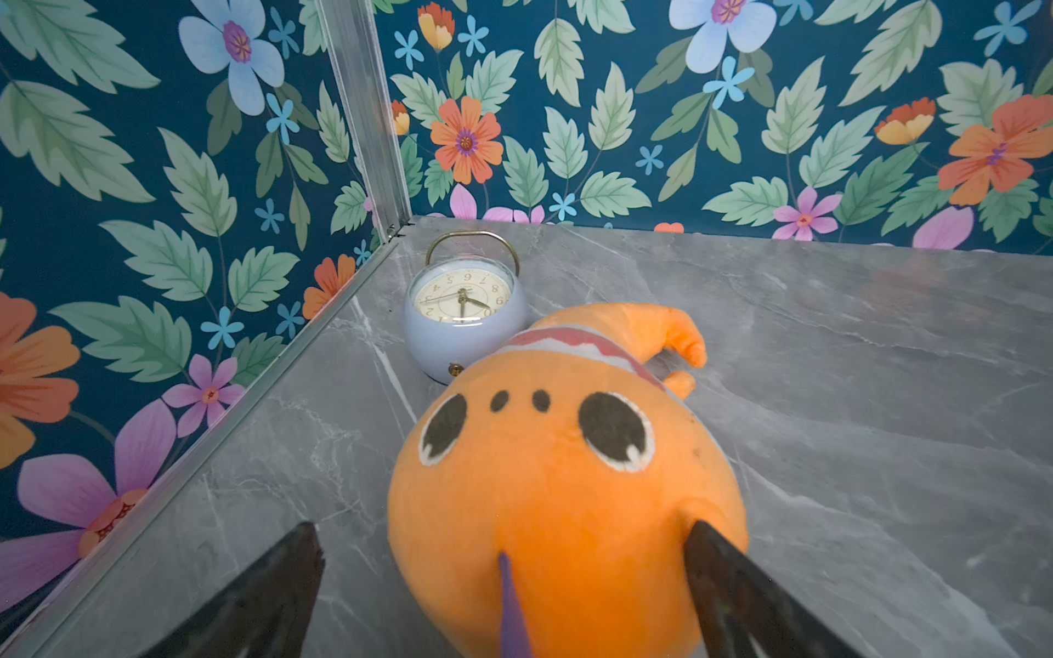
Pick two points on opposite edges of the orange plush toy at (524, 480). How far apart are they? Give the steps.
Real size ≈ 11.4 cm
Opposite edges: (391, 480), (736, 480)
Apparent size = 736 − 391 = 345 px
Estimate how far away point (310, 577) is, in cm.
8.1
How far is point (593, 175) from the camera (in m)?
0.422
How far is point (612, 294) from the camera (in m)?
0.327
